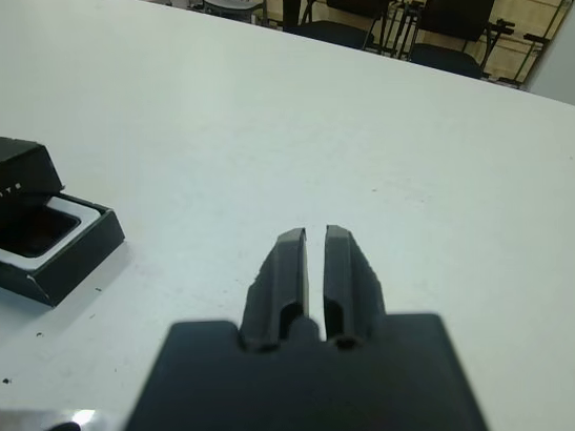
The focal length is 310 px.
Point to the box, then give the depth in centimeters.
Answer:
(67, 245), 14.9 centimeters

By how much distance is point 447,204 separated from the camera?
0.777 feet

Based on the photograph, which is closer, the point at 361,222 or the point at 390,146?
the point at 361,222

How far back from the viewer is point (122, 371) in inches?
4.92

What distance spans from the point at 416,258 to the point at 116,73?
37.6 centimetres

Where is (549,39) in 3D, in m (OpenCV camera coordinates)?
(1.853, -1.255, 2.148)

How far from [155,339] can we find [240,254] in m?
0.061

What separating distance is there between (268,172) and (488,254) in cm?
16.7

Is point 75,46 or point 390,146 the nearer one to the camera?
point 390,146

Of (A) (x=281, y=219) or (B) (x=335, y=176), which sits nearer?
(A) (x=281, y=219)

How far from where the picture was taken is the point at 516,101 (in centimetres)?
47.3

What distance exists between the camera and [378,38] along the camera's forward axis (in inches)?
95.40

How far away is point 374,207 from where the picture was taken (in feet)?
0.738

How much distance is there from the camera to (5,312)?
14.2cm

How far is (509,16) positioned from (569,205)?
2.712 metres

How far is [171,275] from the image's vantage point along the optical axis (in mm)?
164

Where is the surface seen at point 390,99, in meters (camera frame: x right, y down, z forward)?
(0.134, -0.151, 0.413)

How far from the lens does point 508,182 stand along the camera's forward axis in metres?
0.276
